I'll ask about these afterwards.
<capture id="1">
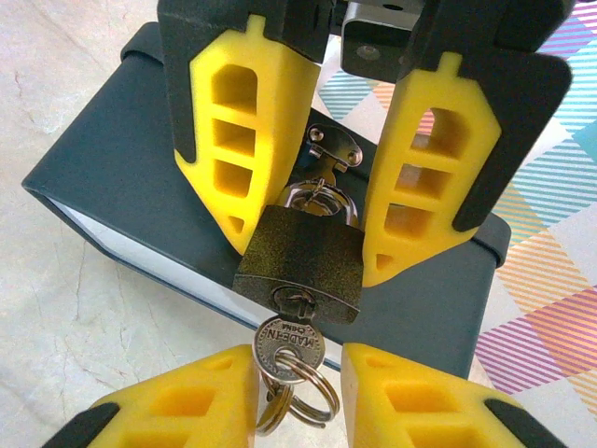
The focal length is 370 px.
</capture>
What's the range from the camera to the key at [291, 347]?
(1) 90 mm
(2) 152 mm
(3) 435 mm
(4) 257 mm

1

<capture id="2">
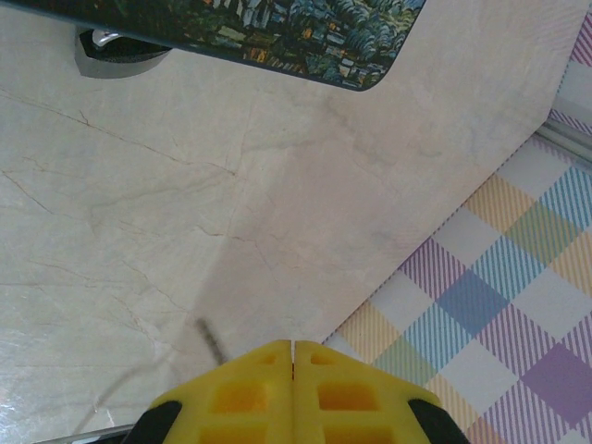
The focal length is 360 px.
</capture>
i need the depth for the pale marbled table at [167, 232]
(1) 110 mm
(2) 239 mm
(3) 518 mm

2

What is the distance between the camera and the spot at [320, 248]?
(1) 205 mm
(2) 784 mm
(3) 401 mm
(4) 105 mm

3

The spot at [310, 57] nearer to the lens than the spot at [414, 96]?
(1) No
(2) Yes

2

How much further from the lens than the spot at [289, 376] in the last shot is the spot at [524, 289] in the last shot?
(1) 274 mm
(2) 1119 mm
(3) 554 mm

3

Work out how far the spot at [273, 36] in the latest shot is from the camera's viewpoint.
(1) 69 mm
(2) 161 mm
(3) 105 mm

3

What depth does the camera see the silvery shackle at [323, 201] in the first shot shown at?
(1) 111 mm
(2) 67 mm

1

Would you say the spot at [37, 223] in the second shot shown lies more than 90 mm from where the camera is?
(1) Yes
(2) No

1

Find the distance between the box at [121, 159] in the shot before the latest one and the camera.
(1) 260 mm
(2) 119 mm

2

